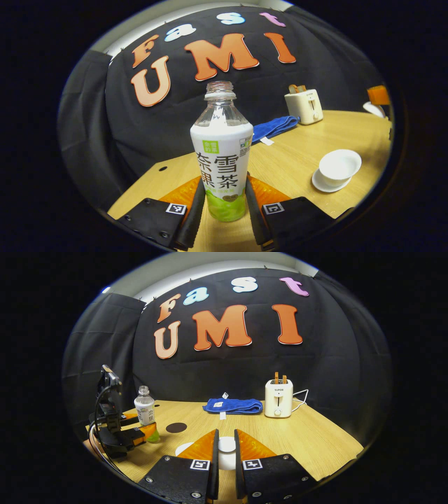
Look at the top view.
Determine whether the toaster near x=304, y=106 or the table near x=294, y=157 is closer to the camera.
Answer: The table
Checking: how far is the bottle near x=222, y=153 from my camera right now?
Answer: 9 cm
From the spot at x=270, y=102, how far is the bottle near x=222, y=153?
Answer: 55 cm
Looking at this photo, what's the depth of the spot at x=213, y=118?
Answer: 9 cm
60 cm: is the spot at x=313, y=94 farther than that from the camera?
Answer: No
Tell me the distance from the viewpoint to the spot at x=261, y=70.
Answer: 49 cm
